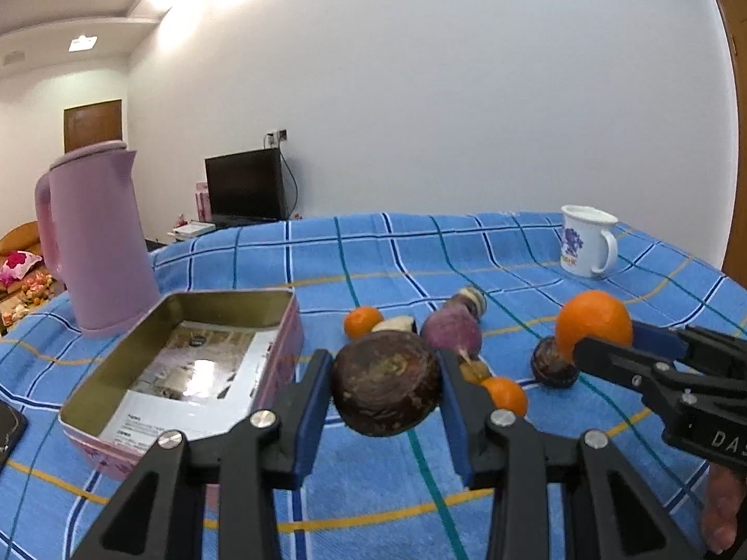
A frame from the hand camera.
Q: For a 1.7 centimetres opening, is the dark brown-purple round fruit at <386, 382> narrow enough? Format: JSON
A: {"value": false}
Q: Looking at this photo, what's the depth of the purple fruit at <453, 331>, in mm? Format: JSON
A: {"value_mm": 237}
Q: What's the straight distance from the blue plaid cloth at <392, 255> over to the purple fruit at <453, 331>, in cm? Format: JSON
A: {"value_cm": 24.5}
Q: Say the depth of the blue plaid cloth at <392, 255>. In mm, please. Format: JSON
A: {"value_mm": 468}
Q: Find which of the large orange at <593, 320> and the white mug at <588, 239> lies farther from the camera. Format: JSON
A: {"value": "white mug"}
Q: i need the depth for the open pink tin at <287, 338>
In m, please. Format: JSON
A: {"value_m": 0.240}
